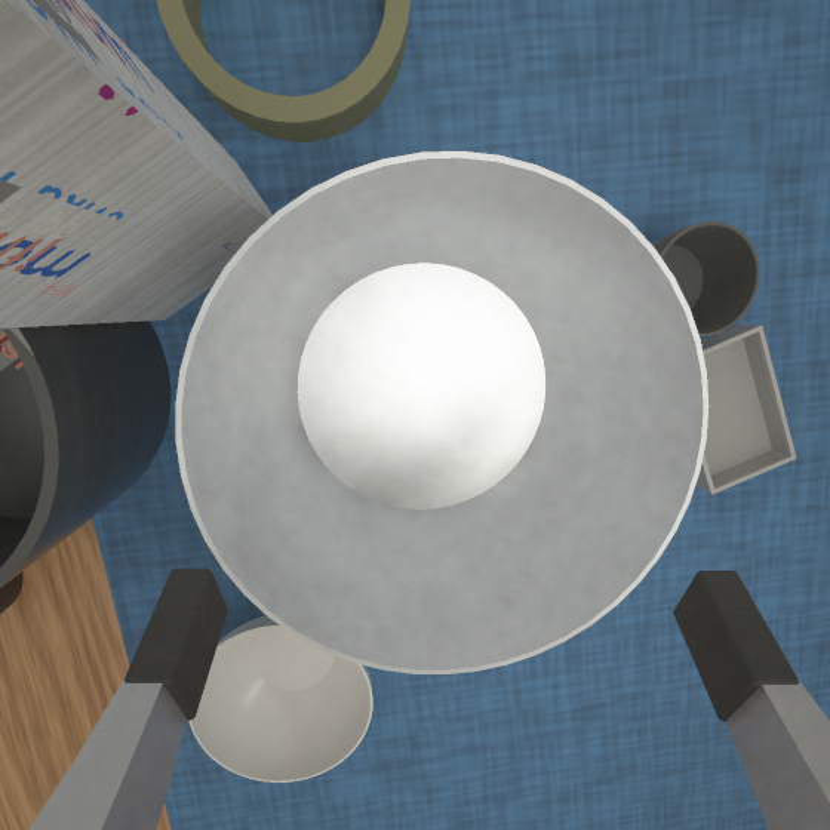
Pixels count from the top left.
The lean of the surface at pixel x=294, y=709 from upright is 42°.
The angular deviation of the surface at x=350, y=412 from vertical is 90°.
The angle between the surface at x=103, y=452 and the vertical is 1°.
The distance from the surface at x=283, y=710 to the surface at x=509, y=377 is 208 millimeters.
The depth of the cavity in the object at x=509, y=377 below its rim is 92 millimeters.
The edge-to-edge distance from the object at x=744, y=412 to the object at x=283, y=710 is 190 millimeters.
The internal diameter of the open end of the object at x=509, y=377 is 160 millimeters.
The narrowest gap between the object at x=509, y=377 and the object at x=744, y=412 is 46 millimeters.
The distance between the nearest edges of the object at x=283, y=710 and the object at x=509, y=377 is 37 millimeters.
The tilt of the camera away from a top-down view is 13°.
